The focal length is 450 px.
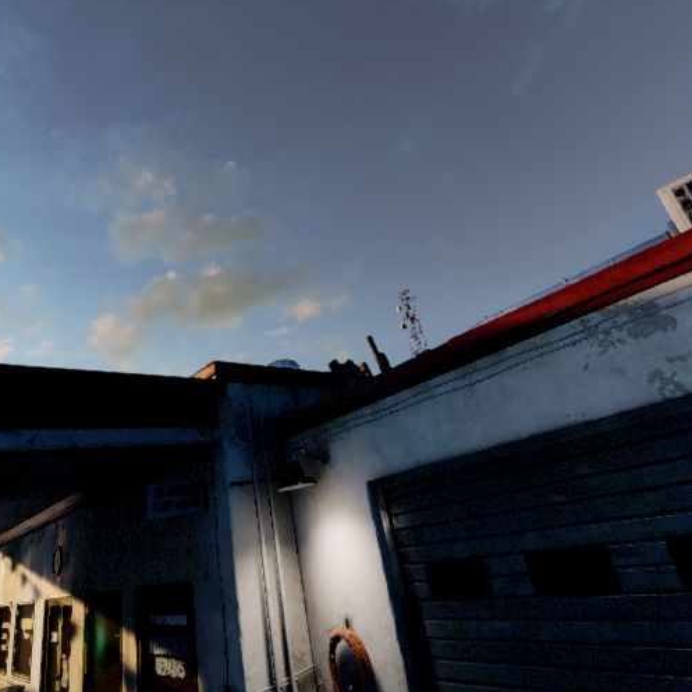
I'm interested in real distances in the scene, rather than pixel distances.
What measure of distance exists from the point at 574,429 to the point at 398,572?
2372mm

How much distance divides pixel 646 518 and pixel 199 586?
15.9 ft

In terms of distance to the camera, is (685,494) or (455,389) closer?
(685,494)

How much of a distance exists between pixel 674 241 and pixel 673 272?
22 centimetres

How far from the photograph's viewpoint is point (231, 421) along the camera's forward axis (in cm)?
574

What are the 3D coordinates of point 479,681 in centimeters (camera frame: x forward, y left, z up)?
(408, -118, -298)

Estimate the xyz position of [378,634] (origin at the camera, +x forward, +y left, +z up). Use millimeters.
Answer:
(4695, -326, -2958)

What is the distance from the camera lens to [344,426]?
5.37m

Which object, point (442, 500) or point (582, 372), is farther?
point (442, 500)

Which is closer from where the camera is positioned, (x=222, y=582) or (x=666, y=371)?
(x=666, y=371)

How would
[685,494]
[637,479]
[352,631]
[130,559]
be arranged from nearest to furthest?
1. [685,494]
2. [637,479]
3. [352,631]
4. [130,559]

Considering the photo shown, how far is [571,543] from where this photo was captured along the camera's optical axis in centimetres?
368

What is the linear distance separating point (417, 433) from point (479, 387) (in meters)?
0.85

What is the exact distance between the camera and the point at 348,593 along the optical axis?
503cm

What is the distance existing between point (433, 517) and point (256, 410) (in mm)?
2717

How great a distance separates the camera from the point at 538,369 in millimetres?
3839

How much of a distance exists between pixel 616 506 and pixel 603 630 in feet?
3.03

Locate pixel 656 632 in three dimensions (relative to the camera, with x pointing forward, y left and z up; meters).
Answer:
(3.24, -2.19, -2.02)

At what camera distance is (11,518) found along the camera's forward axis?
404 inches

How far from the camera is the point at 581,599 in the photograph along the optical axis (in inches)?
141

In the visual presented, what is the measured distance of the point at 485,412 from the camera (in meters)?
4.14

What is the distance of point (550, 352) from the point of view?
12.4 ft

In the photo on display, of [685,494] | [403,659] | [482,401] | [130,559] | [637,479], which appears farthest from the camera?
[130,559]
